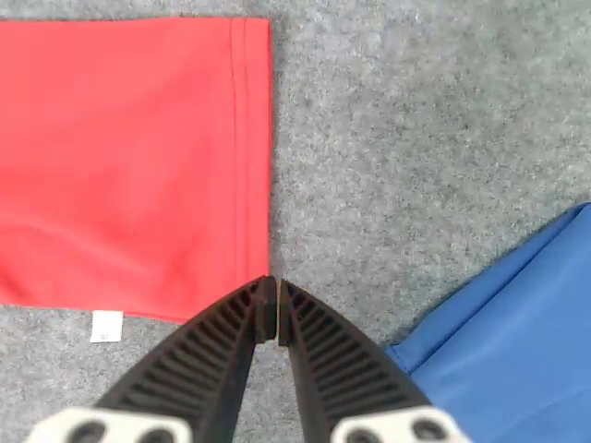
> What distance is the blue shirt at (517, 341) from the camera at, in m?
Close to 0.238 metres.
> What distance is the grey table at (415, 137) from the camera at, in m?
Close to 0.232 metres.
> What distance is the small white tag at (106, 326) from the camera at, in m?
Close to 0.231 metres.
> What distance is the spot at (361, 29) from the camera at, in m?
Close to 0.218 metres.
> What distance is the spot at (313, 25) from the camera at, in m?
Close to 0.215 metres.
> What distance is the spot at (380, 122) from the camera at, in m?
Close to 0.228 metres.
